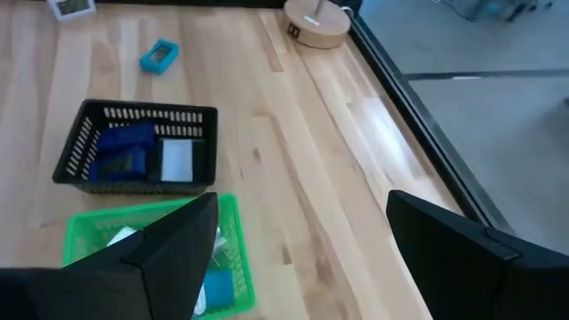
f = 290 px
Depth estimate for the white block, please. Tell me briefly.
Close to 357 millimeters.
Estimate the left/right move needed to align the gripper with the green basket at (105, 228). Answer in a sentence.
That's 186 millimeters left.
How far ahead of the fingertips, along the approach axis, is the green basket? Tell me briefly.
145 millimeters more.
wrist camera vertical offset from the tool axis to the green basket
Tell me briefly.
A correction of 108 millimeters down.
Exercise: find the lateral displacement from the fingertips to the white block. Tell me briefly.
Best guess: 141 millimeters left.
